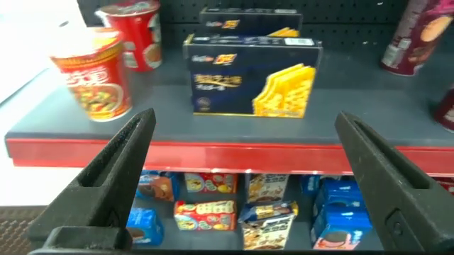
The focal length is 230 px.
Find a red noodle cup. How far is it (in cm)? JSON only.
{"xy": [89, 61], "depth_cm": 24.4}
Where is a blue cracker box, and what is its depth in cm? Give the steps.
Location: (252, 71)
Opposite edges: (189, 74), (314, 78)
Span in pixels = √((314 − 189)² + (78 − 74)²) = 125 px
Physical span ≈ 14.5 cm
Depth = focal length × physical span / span in pixels = 230 × 14.5 / 125 = 26.7 cm
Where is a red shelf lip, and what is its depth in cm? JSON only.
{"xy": [174, 156], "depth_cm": 27.5}
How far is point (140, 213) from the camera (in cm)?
51.8
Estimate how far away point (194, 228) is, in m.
0.568
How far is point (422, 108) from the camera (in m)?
0.325
